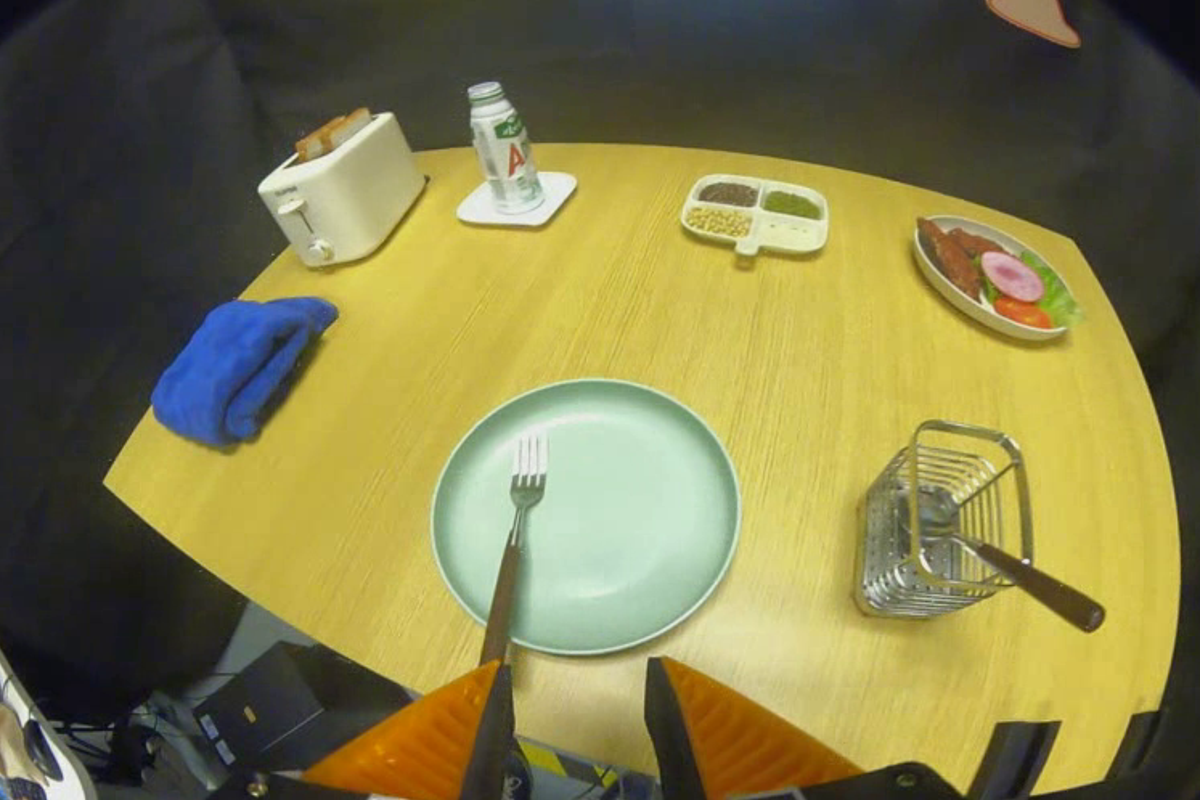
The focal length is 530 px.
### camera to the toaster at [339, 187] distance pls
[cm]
About 49 cm

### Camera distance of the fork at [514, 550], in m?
About 0.32 m

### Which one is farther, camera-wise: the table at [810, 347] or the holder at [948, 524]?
The table

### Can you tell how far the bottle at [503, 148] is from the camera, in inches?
About 19 in

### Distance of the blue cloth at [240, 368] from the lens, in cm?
About 42 cm

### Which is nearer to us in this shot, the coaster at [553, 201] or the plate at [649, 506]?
The plate

